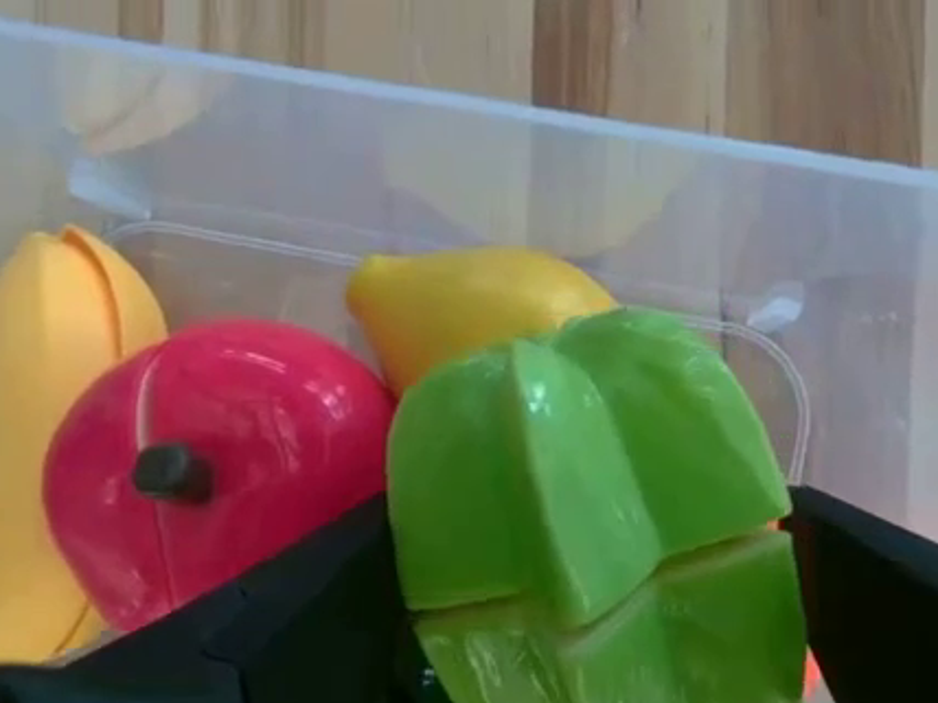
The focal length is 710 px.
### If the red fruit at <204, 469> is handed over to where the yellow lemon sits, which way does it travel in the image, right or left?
right

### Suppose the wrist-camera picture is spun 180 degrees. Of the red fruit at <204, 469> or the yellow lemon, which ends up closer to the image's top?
the red fruit

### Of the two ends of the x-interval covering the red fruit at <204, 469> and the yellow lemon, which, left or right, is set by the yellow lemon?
right

